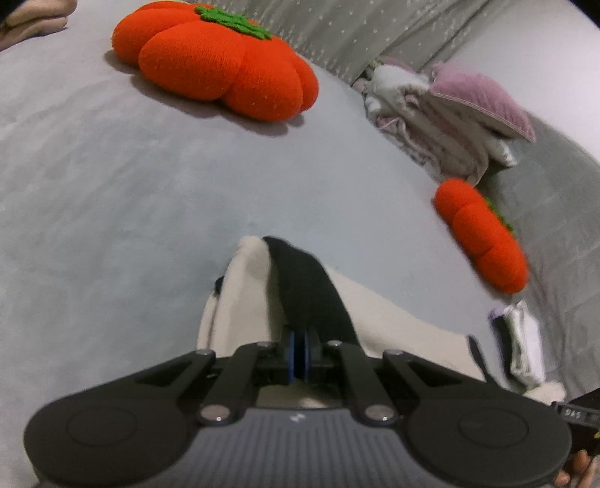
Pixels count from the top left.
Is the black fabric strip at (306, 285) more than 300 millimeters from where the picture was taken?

No.

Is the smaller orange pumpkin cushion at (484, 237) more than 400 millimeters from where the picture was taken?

Yes.

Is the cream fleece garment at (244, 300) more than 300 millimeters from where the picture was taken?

No.

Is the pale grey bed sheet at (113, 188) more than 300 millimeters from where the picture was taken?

No.

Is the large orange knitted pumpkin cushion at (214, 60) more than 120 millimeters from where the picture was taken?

Yes.

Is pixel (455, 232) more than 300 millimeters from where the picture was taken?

Yes.

